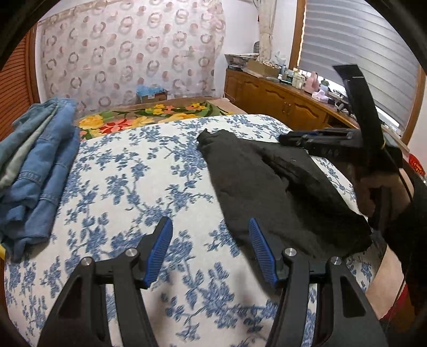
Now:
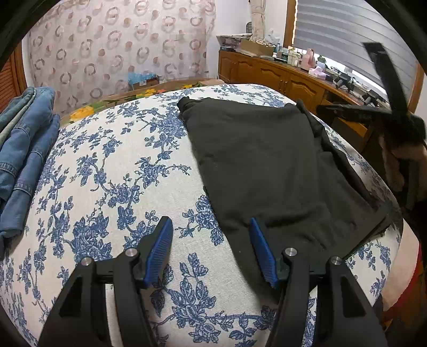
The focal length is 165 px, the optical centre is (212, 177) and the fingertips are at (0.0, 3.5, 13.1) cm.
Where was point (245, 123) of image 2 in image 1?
[256, 160]
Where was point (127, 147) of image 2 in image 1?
[155, 173]
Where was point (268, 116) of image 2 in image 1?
[274, 153]
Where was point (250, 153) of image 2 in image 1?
[259, 186]
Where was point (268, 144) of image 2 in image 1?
[273, 177]
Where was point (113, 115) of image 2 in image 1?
[136, 137]
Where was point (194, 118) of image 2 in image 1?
[213, 154]
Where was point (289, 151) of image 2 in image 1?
[291, 185]
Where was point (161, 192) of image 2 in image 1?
[191, 216]
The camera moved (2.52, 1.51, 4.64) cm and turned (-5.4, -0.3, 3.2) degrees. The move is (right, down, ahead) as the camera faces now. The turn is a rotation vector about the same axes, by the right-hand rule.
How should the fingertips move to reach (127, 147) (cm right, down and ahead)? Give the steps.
In image 1: (155, 173)
Lens distortion: too large to triangulate
Estimated depth ≈ 18.9 cm
Right of the camera ≈ -10.9 cm
Down from the camera ≈ -3.8 cm
From the fingertips = (right, down, depth) − fingertips = (-10.9, -3.8, 18.9) − (0.0, 3.5, 13.1) = (-10.9, -7.3, 5.8) cm
Between the fingers? no
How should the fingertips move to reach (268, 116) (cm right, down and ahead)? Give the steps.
In image 1: (274, 153)
Lens distortion: too large to triangulate
Estimated depth ≈ 21.9 cm
Right of the camera ≈ 8.1 cm
Down from the camera ≈ -8.8 cm
From the fingertips = (right, down, depth) − fingertips = (8.1, -8.8, 21.9) − (0.0, 3.5, 13.1) = (8.1, -12.3, 8.8) cm
Between the fingers? no
